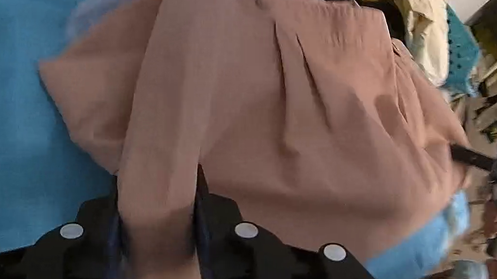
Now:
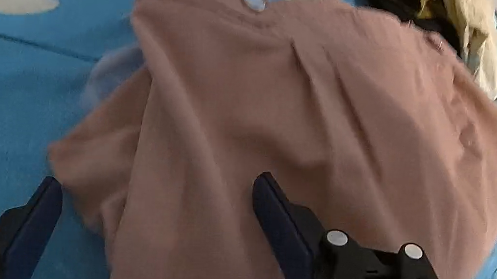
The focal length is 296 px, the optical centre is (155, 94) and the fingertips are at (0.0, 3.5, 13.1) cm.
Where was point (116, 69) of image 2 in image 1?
[92, 13]
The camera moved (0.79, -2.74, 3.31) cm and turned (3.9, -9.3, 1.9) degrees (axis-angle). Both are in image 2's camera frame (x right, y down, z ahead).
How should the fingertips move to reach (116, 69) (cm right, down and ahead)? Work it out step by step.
Same point in image 1: (92, 13)
Lens distortion: too large to triangulate
Depth ≈ 17.1 cm
Right of the camera = (x - centre x) × depth / focal length = (116 - 155) × 17.1 / 296 = -2.3 cm
Down from the camera = (y - centre y) × depth / focal length = (69 - 94) × 17.1 / 296 = -1.4 cm
From the fingertips = (right, down, depth) - fingertips = (-2.3, -1.4, 17.1) - (0.0, 3.5, 13.1) = (-2.3, -4.9, 4.0) cm
Between the fingers? no
